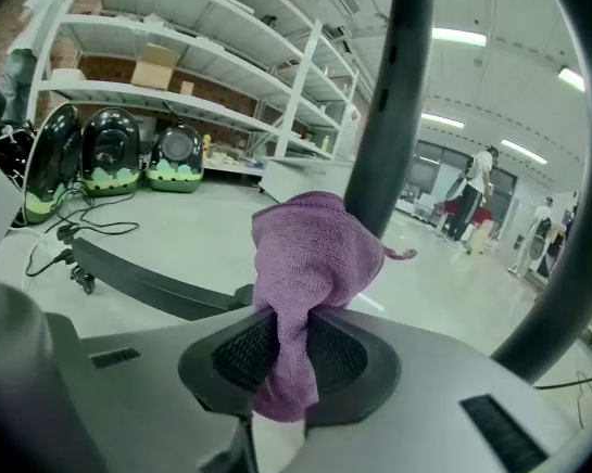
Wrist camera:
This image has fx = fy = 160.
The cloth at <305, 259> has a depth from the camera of 9.9 centimetres.
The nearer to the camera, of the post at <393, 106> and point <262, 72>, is the post at <393, 106>.
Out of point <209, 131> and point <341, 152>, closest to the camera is point <209, 131>.
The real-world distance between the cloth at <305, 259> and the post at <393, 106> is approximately 13.8 centimetres.
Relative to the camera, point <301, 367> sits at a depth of 9.9 centimetres.
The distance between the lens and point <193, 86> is 108.6 centimetres.
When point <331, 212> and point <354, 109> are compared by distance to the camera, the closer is point <331, 212>.
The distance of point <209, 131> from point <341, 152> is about 191.1 centimetres.
